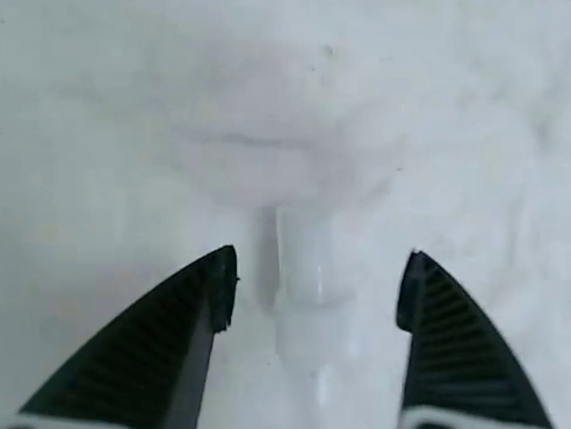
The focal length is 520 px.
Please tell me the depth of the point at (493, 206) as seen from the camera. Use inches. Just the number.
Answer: 6.6
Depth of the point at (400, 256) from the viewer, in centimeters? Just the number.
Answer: 17.2
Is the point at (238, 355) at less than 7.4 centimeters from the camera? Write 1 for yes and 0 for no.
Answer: 0
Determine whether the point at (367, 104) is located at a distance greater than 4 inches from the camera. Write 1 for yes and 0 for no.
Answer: 1
